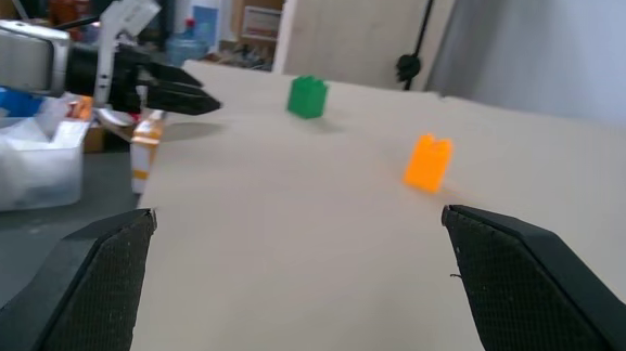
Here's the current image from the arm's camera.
In this image, is the orange-yellow cube at (432, 155) narrower than 0.5 inches?
A. Yes
B. No
=> B
How wide does the green cube at (308, 90) measure?
A. 0.5 inches
B. 0.3 inches
C. 0.9 inches
D. 1.7 inches
=> D
What is the depth value of the orange-yellow cube at (432, 155)?
A. 14.6 inches
B. 28.0 inches
=> A
how long is the thing, the orange-yellow cube at (432, 155)
A. 1.7 inches
B. 2.8 inches
=> A
